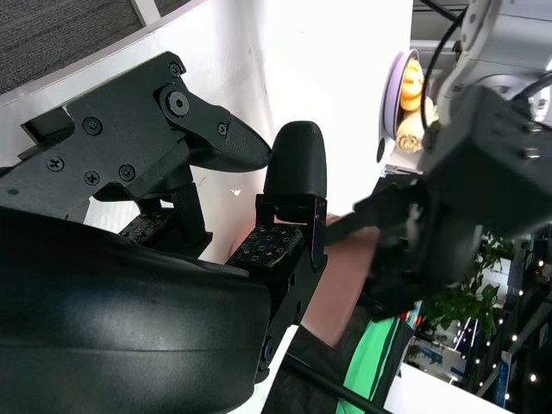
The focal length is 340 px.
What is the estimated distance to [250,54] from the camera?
31.1 centimetres

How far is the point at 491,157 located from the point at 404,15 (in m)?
0.651

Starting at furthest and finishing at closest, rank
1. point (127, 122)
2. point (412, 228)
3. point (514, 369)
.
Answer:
point (514, 369) > point (412, 228) > point (127, 122)

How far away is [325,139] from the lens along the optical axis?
0.504 metres

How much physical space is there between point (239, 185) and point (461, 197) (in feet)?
0.726

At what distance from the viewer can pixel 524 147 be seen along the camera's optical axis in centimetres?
15.2

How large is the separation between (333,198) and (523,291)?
5774 mm

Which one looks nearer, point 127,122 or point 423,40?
point 127,122

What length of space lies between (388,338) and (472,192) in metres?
0.919

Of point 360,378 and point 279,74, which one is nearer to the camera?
point 279,74

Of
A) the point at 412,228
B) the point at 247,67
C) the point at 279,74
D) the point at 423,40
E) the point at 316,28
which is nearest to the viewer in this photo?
the point at 412,228

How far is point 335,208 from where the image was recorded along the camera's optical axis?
24.57 inches

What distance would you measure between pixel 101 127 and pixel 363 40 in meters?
0.547

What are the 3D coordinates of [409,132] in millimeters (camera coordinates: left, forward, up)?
(-258, 668, 152)

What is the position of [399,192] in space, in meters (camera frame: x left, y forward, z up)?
(-0.096, 0.270, 0.013)

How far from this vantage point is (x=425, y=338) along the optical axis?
16.505ft

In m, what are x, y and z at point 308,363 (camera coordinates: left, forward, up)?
(-0.071, 0.808, -0.367)

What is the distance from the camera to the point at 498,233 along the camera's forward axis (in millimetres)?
169

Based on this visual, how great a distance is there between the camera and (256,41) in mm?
314

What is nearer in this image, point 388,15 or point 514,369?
point 388,15

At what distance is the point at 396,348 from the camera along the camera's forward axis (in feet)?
3.953

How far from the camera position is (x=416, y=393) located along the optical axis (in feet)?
5.691

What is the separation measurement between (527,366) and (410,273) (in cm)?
632.7
